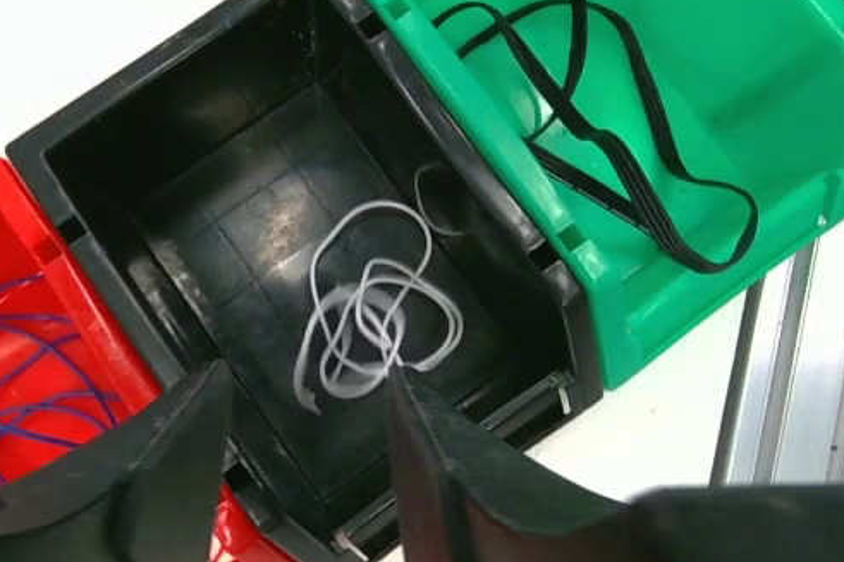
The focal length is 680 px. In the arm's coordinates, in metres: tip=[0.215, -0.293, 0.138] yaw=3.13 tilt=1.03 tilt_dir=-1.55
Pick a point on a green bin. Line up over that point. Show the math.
Green bin: at (762, 59)
Where the gripper would land: (331, 384)
Error right in the image ≈ 0.155 m
Error up in the image ≈ 0.113 m
Image right, in the arm's axes = (cos(yaw), sin(yaw)) = (cos(3.13), sin(3.13)) = (-1.000, 0.012)
Image up, in the arm's axes = (-sin(yaw), cos(yaw)) = (-0.012, -1.000)
Move = error right × image right + error up × image up = 0.155 × (-1.000, 0.012) + 0.113 × (-0.012, -1.000) = (-0.156, -0.111) m
Target = tip + move = (0.215, -0.293) + (-0.156, -0.111) = (0.059, -0.404) m
Length of the move = √((-0.156)² + (-0.111)²) = 0.191 m
Already lined up (within 0.02 m)? 0.191 ≥ 0.02, so no
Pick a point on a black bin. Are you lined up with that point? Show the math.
Black bin: at (196, 179)
Where the gripper would land: (331, 384)
Error right in the image ≈ -0.055 m
Error up in the image ≈ 0.084 m
Image right, in the arm's axes = (cos(yaw), sin(yaw)) = (cos(3.13), sin(3.13)) = (-1.000, 0.012)
Image up, in the arm's axes = (-sin(yaw), cos(yaw)) = (-0.012, -1.000)
Move = error right × image right + error up × image up = -0.055 × (-1.000, 0.012) + 0.084 × (-0.012, -1.000) = (0.054, -0.085) m
Target = tip + move = (0.215, -0.293) + (0.054, -0.085) = (0.269, -0.378) m
Length of the move = √(0.054² + (-0.085)²) = 0.101 m
Lined up (within 0.02 m)? 0.101 ≥ 0.02, so no
